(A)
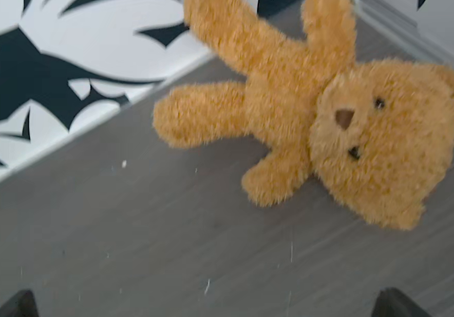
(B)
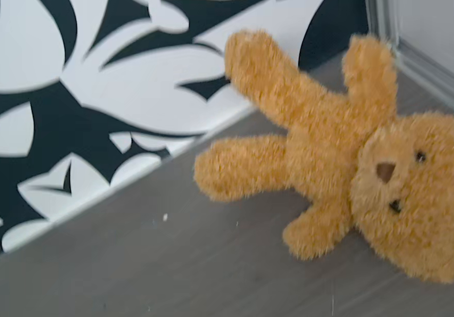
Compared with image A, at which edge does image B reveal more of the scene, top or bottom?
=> top
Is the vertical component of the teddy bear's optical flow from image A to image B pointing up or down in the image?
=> down
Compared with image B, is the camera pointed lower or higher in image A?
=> lower
